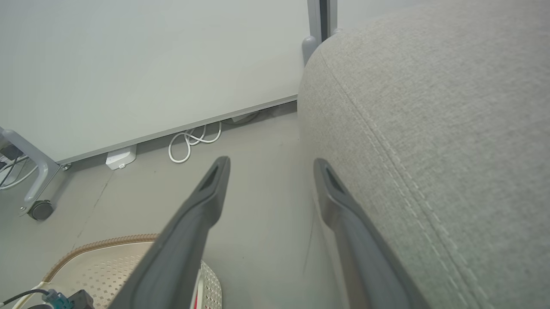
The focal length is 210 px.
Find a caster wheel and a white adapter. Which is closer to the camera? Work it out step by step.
Caster wheel: pixel (41, 210), depth ≈ 64.1 cm
White adapter: pixel (121, 157), depth ≈ 74.2 cm
Comparison: 64.1 < 74.2
Closer to the camera: caster wheel
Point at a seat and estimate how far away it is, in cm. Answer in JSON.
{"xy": [429, 128], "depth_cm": 12.8}
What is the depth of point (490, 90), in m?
0.123
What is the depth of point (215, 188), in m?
0.085
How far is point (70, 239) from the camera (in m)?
0.579
